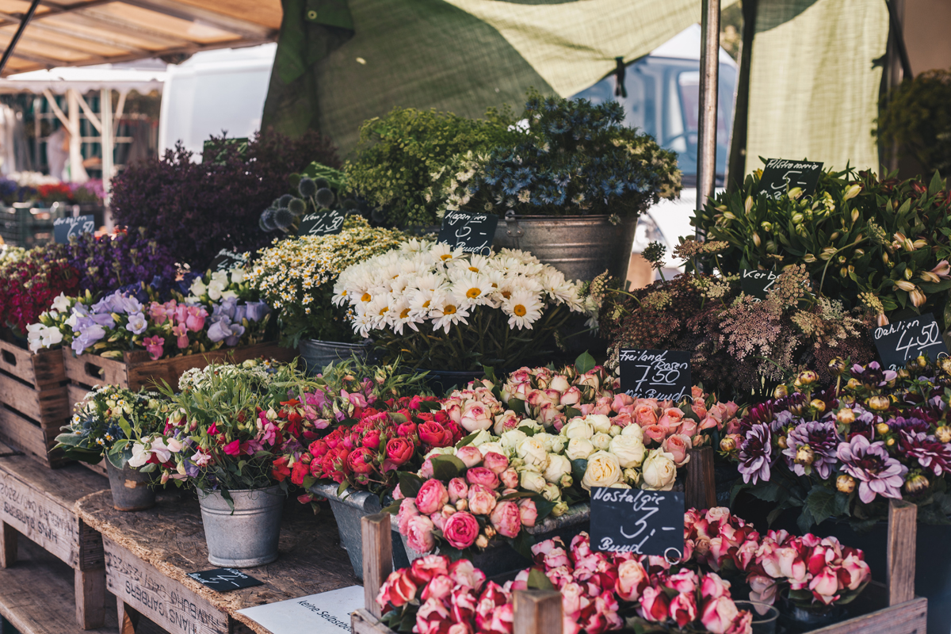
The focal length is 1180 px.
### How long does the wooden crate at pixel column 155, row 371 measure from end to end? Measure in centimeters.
about 51.7 cm

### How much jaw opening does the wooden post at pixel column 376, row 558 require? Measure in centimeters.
about 4.3 cm

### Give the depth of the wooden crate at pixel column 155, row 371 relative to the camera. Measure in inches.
about 103.2 in

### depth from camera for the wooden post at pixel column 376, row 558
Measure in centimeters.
about 176.4 cm

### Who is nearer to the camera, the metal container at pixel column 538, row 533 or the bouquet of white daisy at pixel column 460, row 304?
the metal container

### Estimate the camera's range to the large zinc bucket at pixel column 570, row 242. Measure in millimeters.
about 2544 mm

